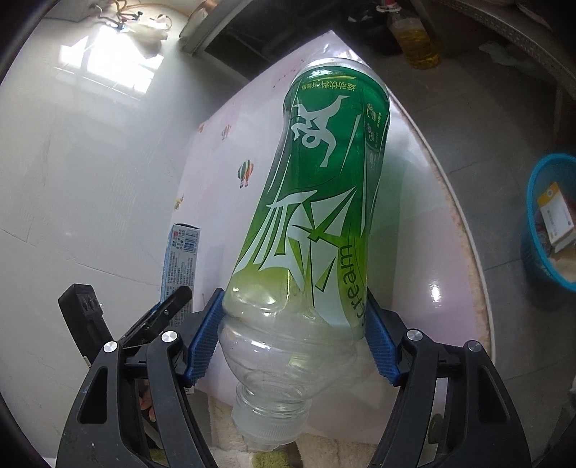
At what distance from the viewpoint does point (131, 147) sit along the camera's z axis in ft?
1.489

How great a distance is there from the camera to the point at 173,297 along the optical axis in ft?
0.619

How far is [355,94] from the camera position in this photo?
0.337 ft

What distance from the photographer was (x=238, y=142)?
287 mm

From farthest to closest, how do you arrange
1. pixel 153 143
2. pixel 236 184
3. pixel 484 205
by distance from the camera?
pixel 153 143 → pixel 484 205 → pixel 236 184

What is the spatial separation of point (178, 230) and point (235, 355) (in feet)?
0.553

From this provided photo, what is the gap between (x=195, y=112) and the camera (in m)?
0.639

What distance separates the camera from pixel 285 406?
8.3 centimetres

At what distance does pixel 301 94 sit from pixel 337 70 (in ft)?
0.096

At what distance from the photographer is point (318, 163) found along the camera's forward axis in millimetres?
99

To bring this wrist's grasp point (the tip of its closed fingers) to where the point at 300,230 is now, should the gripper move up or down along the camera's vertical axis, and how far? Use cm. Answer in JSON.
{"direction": "up", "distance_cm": 3.9}

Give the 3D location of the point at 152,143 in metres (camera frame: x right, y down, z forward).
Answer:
(-0.423, -0.275, 0.506)

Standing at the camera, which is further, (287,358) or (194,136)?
(194,136)

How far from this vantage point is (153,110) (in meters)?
0.508

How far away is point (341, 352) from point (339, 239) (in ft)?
0.166

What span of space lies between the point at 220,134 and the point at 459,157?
2.049ft

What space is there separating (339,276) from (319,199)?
0.112ft

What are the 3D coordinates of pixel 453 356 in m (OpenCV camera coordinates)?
(0.062, 0.048, 0.061)

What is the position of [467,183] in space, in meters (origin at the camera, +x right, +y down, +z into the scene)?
(0.461, -0.143, 0.448)

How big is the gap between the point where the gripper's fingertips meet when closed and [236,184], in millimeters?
170

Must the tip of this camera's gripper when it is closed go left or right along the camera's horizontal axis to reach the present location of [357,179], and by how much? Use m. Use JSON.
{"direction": "right", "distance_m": 0.028}

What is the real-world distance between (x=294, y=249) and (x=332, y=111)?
75 millimetres

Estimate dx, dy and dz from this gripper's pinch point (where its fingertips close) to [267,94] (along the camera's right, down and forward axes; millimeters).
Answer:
(-46, -256, 159)

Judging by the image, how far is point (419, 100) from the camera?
615mm

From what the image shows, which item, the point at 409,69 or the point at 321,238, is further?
the point at 409,69

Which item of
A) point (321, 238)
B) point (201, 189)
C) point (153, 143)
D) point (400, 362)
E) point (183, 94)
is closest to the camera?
point (400, 362)

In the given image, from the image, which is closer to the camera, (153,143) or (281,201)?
(281,201)
